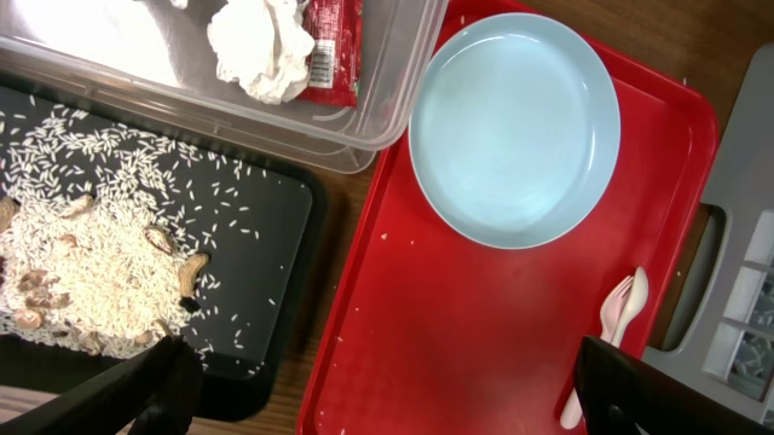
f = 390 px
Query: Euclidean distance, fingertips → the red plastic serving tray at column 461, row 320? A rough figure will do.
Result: I'd put it at 26 cm.
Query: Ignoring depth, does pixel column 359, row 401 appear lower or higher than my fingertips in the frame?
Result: In the frame, pixel column 359, row 401 appears lower than the fingertips.
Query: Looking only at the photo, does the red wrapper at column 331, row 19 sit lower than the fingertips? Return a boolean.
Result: False.
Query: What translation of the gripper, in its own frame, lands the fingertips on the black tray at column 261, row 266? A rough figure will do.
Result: The TCP reaches the black tray at column 261, row 266 after a tool-frame translation of 10 cm to the left, 9 cm down and 18 cm forward.
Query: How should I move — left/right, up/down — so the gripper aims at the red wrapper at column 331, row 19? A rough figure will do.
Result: I'd say 4 cm to the left and 8 cm up.
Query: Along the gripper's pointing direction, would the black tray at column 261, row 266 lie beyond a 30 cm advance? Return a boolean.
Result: False
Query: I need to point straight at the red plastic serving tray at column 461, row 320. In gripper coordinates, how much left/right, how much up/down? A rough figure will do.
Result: To center the red plastic serving tray at column 461, row 320 on the tool axis, the gripper moves 6 cm to the right and 16 cm down.
